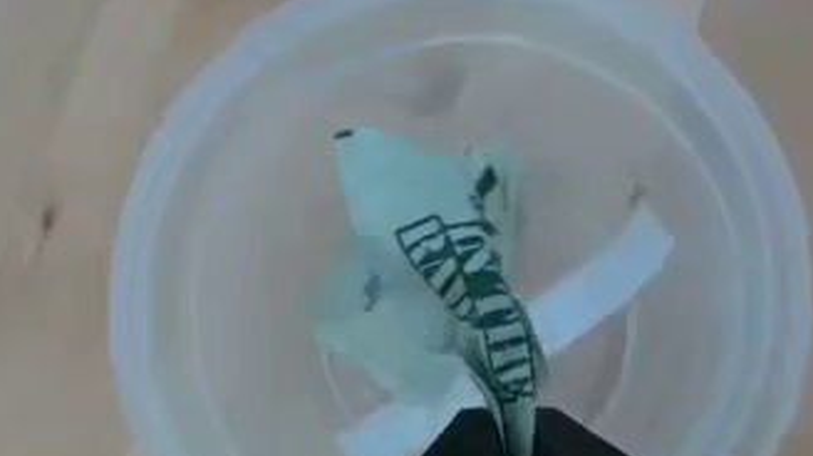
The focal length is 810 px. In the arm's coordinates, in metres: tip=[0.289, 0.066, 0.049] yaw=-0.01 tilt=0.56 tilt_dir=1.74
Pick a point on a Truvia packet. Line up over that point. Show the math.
Truvia packet: pixel (437, 286)
Where the gripper would land: (511, 440)
Gap right in the picture ≈ -0.008 m
Gap up in the picture ≈ 0.019 m
Picture right, in the arm's axes = (cos(yaw), sin(yaw)) = (cos(-0.01), sin(-0.01)) = (1.000, -0.010)
Picture up, in the arm's axes = (-sin(yaw), cos(yaw)) = (0.010, 1.000)
Move = gap right × picture right + gap up × picture up = -0.008 × (1.000, -0.010) + 0.019 × (0.010, 1.000) = (-0.008, 0.019) m
Goal = tip + move = (0.289, 0.066) + (-0.008, 0.019) = (0.281, 0.085) m
Distance to move = √((-0.008)² + 0.019²) = 0.021 m
Lined up before the move (within 0.02 m)? 0.021 ≥ 0.02, so no
